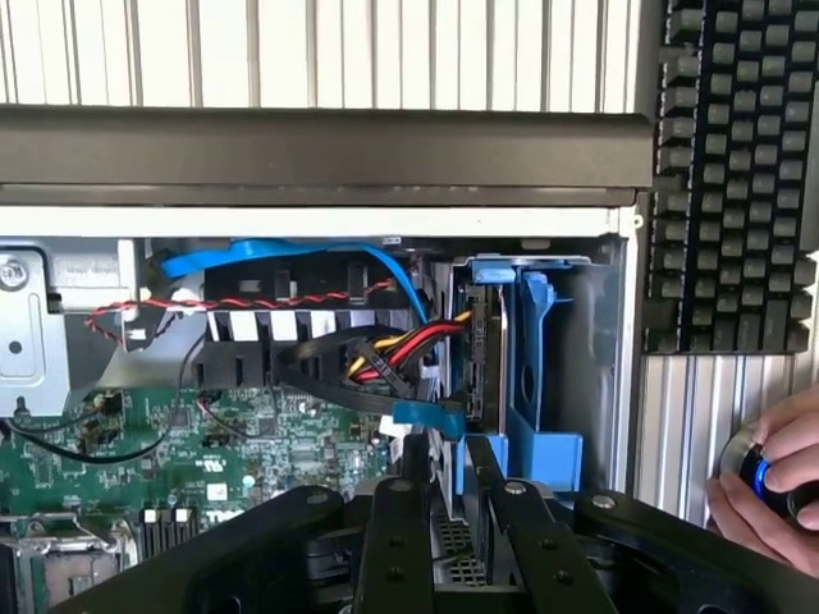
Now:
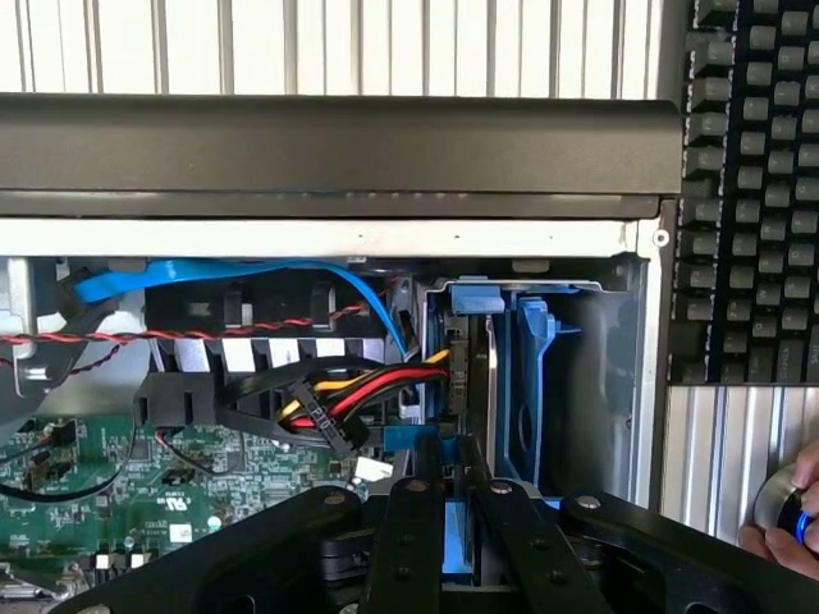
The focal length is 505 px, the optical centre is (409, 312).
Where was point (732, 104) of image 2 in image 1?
[699, 109]
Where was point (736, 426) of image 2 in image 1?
[705, 391]
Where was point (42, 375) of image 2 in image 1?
[142, 335]
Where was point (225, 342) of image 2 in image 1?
[273, 314]
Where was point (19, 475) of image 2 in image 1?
[72, 441]
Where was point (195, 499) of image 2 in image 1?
[230, 461]
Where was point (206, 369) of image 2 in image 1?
[255, 338]
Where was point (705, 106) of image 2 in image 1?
[676, 112]
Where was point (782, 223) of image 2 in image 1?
[741, 212]
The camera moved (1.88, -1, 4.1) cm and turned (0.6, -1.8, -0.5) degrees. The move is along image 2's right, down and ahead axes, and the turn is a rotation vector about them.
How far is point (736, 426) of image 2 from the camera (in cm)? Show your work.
In image 1: (705, 391)
Lens distortion: small
With the camera's turn undone = (705, 391) rotated by (-0.6, 1.8, 0.5) degrees = (727, 401)
Parallax in y = 401 - 426 = -25 px
Pixels from centre = 401 - 312 = 89 px
Depth = (focal length * move down - pixels from centre * move ahead) / parallax = (505 * (-1) - 89 * 4.1) / (-25) = (-505 - 364.9) / (-25) = -869.9 / (-25) = 34.8 cm
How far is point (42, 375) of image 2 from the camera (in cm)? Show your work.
In image 1: (142, 335)
Lens distortion: small
With the camera's turn undone = (142, 335) rotated by (-0.6, 1.8, 0.5) degrees = (162, 338)
Parallax in x = 162 - 42 = 120 px
Pixels from centre = 162 - 409 = -247 px
Depth = (focal length * move right - pixels from centre * move ahead) / parallax = (505 * 1.88 - (-247) * 4.1) / 120 = (949.4 - (-1012.7)) / 120 = 1962.1 / 120 = 16.4 cm
